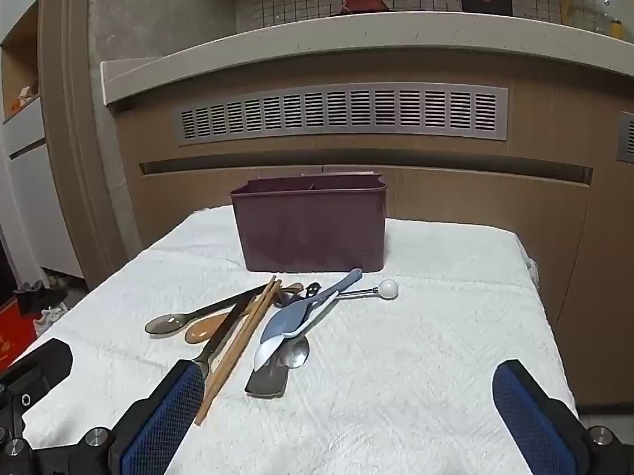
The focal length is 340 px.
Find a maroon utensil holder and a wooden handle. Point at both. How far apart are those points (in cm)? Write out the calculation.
Maroon utensil holder: at (305, 223), depth: about 39.6 cm
Wooden handle: at (215, 382), depth: about 26.3 cm
Gap across the image: about 15.9 cm
Depth gap = 39.6 - 26.3 = 13.3 cm
Distance = sqrt(gap across the image^2 + depth gap^2) = sqrt(15.9^2 + 13.3^2) = 20.7 cm
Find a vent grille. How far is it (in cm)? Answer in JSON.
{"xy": [457, 110], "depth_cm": 45.1}
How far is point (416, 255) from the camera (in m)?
0.452
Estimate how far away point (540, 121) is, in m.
0.420
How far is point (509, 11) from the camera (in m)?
0.738
